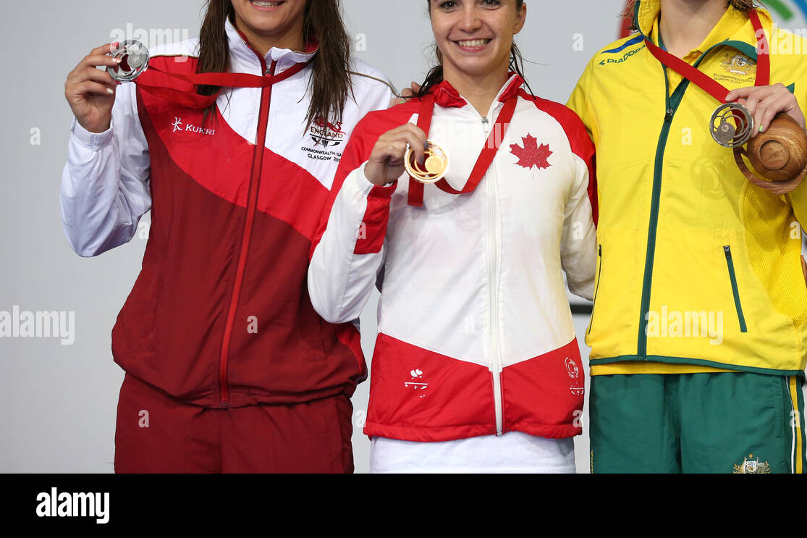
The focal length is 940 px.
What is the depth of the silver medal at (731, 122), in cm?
168.8
